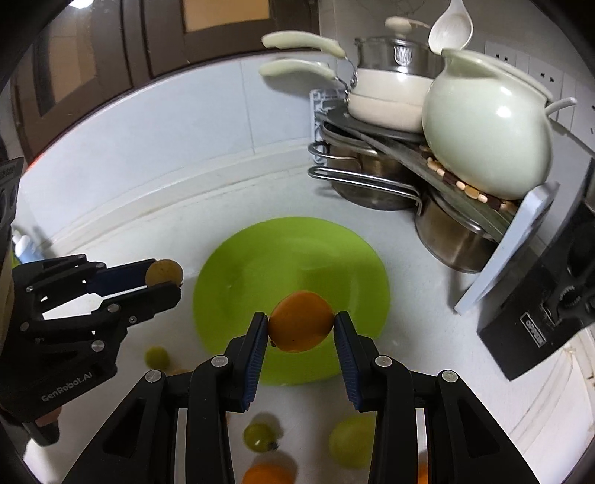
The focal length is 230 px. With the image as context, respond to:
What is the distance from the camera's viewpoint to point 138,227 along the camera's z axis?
0.377 metres

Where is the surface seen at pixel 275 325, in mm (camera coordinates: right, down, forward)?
(-13, 36, 115)

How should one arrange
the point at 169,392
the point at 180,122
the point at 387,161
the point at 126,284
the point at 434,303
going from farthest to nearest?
1. the point at 180,122
2. the point at 387,161
3. the point at 434,303
4. the point at 126,284
5. the point at 169,392

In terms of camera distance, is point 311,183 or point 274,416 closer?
point 274,416

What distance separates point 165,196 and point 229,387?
0.450 metres

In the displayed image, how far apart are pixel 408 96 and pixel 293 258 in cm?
26.8

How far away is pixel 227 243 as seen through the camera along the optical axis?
0.977ft

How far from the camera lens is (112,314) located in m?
0.083

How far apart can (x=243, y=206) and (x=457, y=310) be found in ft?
1.183

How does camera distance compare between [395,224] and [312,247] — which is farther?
[395,224]

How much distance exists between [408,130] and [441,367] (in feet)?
0.959

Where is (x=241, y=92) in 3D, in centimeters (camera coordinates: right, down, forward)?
(-10.9, -29.7, 33.0)

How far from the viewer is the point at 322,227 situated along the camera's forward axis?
31.0cm

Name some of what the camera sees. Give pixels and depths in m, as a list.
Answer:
- lime-green plate (238, 268): 0.283 m
- orange (301, 322): 0.114 m

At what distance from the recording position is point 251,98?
1.137ft

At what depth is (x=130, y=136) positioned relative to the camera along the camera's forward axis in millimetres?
297

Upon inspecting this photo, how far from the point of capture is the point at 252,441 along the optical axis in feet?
0.457

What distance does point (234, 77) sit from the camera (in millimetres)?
305
